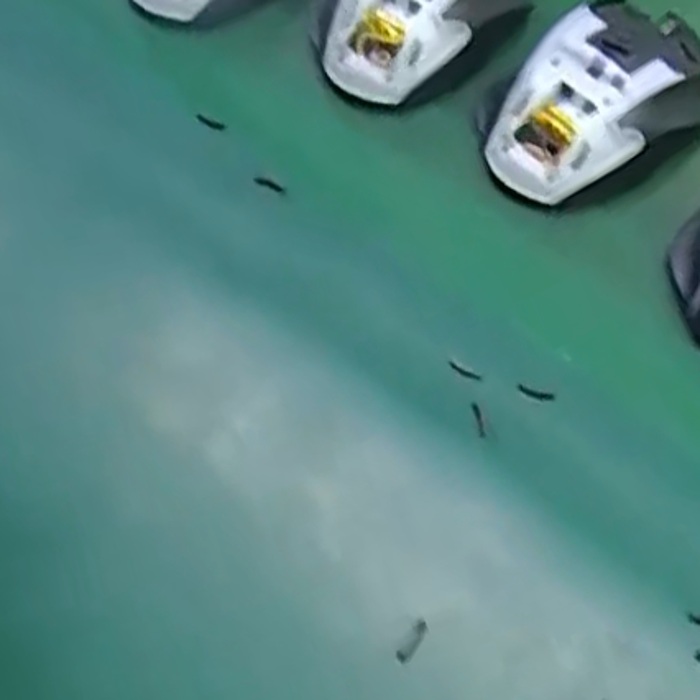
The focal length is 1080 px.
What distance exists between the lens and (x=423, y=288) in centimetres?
40.9

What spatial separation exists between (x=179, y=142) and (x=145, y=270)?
5.7cm

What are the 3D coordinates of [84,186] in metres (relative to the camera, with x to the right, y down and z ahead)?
(-0.108, -0.067, 0.450)

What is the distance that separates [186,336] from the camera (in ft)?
1.354

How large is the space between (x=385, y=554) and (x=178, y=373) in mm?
107

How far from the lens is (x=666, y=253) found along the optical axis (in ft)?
1.356

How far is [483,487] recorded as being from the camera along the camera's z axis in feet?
1.199

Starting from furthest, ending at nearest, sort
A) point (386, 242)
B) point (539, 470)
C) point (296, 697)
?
point (386, 242), point (539, 470), point (296, 697)

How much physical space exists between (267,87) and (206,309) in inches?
4.29

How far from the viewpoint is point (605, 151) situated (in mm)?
421

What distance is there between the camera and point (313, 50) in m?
0.464

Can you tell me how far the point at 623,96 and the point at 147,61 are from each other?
20.7 cm

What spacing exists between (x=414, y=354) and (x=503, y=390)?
0.035 m

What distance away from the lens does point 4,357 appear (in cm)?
40.5

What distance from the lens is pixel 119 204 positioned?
448mm

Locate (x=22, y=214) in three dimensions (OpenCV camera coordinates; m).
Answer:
(-0.132, -0.055, 0.447)

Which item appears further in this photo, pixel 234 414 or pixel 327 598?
pixel 234 414

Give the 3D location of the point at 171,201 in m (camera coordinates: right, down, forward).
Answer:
(-0.072, -0.060, 0.442)

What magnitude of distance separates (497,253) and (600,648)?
155 mm

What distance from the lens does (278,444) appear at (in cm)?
38.2

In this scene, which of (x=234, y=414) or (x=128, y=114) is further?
(x=128, y=114)

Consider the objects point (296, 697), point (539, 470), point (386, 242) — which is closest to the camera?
point (296, 697)

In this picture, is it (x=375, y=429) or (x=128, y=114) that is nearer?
(x=375, y=429)
